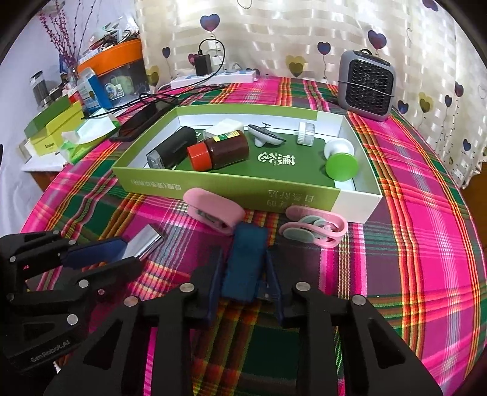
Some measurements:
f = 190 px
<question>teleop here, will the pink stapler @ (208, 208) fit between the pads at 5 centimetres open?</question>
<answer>Yes</answer>
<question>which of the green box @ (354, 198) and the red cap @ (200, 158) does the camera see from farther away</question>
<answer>The red cap</answer>
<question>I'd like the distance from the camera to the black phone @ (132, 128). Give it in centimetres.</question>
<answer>27 centimetres</answer>
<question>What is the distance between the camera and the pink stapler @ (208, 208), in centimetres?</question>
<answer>13 centimetres</answer>
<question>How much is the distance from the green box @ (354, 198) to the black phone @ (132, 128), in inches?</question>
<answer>13 inches</answer>
